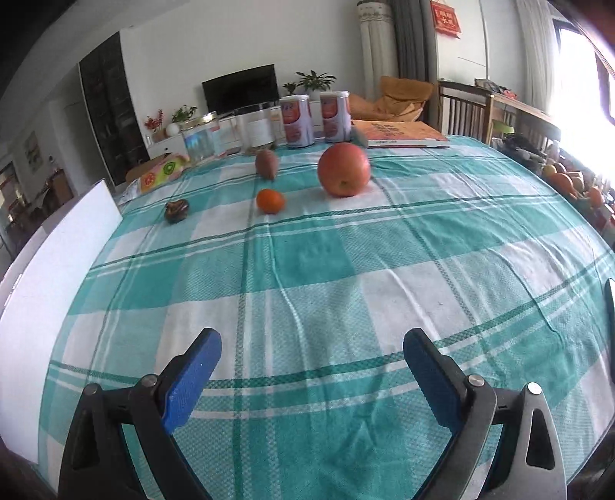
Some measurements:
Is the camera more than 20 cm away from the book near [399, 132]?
Yes
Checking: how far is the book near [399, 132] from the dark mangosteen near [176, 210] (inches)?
18.4 in
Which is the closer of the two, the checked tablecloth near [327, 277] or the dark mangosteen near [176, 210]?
The checked tablecloth
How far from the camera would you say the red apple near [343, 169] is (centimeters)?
25.7 cm
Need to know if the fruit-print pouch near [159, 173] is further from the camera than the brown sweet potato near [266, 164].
Yes
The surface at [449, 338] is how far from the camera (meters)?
0.143 m
